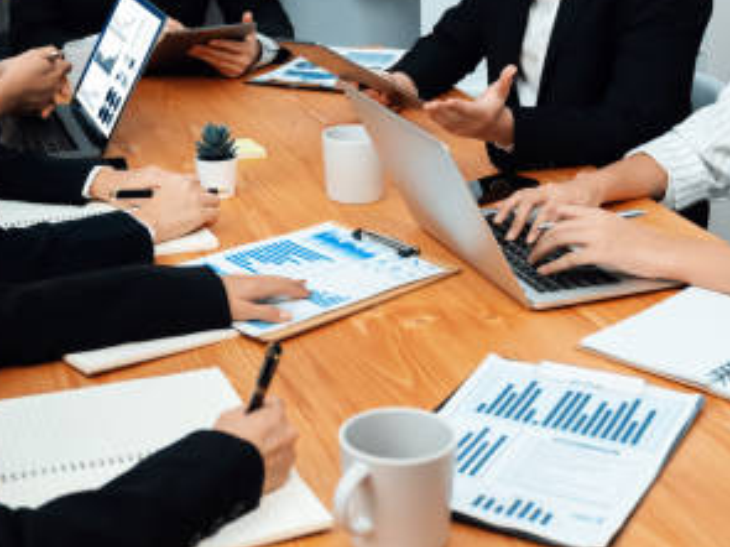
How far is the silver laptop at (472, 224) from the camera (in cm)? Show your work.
Edge pixels: (341, 84), (664, 289)
Physical size ≈ 43.7 cm
Size in pixels = sqrt((664 - 341)^2 + (289 - 84)^2) = 383 px
Focal length ≈ 1360 px
Depth = focal length * physical size / size in pixels = 1360 * 43.7 / 383 = 155.2 cm
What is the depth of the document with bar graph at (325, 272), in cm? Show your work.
Edge pixels: (240, 333), (437, 263)
Physical size ≈ 25.0 cm
Size in pixels = sqrt((437 - 240)^2 + (333 - 263)^2) = 209 px
Depth = focal length * physical size / size in pixels = 1360 * 25.0 / 209 = 162.7 cm
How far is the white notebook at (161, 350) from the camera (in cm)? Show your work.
Edge pixels: (70, 368), (237, 336)
Physical size ≈ 17.6 cm
Size in pixels = sqrt((237 - 70)^2 + (368 - 336)^2) = 170 px
Depth = focal length * physical size / size in pixels = 1360 * 17.6 / 170 = 140.8 cm
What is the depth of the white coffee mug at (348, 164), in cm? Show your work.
Edge pixels: (353, 124), (353, 205)
Physical size ≈ 11.2 cm
Size in pixels = 205 - 124 = 81 px
Depth = focal length * physical size / size in pixels = 1360 * 11.2 / 81 = 188.0 cm
